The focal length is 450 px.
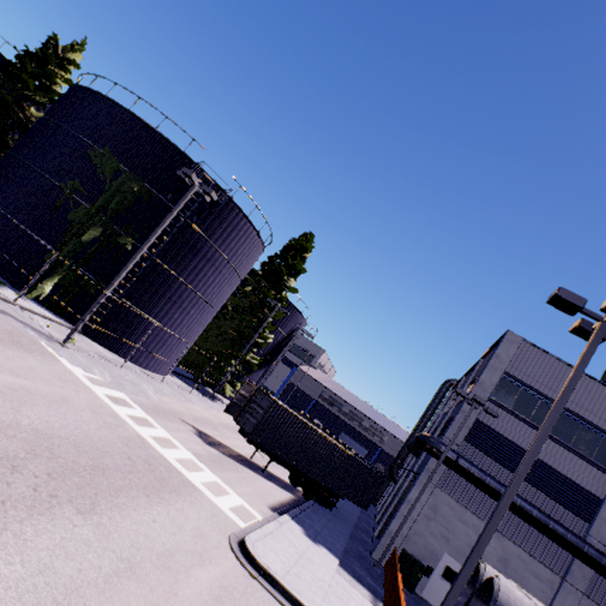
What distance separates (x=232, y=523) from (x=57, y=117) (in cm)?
2613

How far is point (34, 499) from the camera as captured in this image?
8.86m

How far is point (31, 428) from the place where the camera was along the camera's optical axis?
11.4 meters

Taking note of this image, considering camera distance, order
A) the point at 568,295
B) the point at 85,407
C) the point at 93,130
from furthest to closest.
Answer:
the point at 93,130, the point at 85,407, the point at 568,295

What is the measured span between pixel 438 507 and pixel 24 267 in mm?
26484

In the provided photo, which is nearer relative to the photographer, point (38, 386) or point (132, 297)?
point (38, 386)

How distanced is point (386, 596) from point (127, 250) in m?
21.6

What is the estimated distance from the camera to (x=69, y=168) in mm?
25871

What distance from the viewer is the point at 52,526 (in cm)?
852

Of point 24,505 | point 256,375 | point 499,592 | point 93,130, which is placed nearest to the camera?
point 24,505

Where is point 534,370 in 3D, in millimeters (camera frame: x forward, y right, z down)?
(27004, 13449, 3883)

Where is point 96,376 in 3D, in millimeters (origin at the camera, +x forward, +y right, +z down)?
(20430, -9398, 3289)

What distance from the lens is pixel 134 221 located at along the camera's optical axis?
1040 inches

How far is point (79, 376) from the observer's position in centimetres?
1857

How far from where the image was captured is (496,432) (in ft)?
86.2

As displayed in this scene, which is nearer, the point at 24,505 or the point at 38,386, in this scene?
the point at 24,505

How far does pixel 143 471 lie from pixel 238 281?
72.0 ft

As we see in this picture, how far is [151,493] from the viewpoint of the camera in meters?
13.0

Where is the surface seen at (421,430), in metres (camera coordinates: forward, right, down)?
(48.51, 12.32, 13.20)

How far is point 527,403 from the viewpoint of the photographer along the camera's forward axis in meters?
26.6

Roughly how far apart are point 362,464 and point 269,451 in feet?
22.3

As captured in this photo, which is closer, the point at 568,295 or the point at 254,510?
the point at 568,295

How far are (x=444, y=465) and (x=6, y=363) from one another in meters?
22.1
